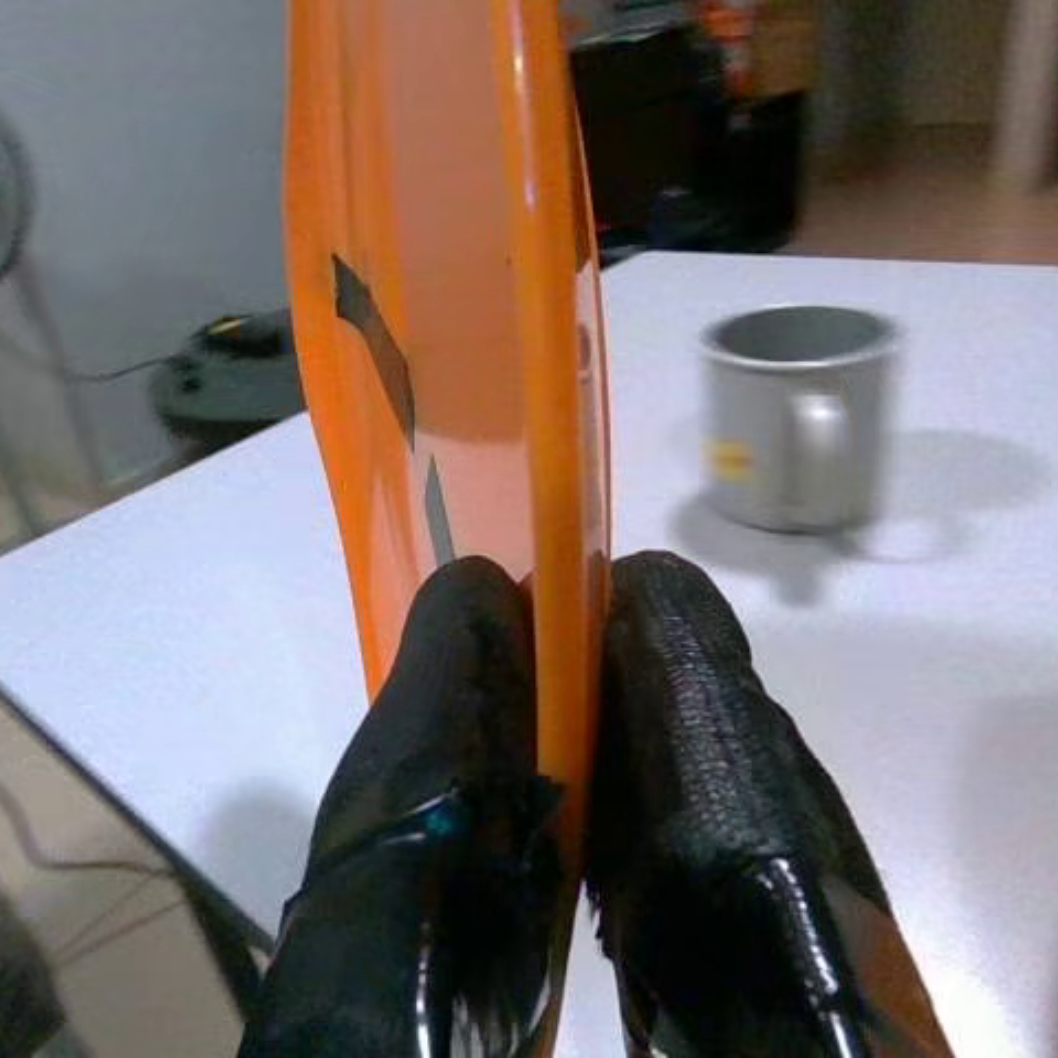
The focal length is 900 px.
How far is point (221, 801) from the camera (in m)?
0.303
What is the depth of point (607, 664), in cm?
7.2
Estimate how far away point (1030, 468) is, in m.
0.405
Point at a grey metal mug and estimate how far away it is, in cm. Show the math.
Position in the image: (799, 415)
Edge pixels: (702, 419), (889, 419)
Size in the image = 889 - 702 = 187 px
Real size ≈ 7.6 cm
Depth = focal length × real size / size in the image = 900 × 7.6 / 187 = 36.6 cm
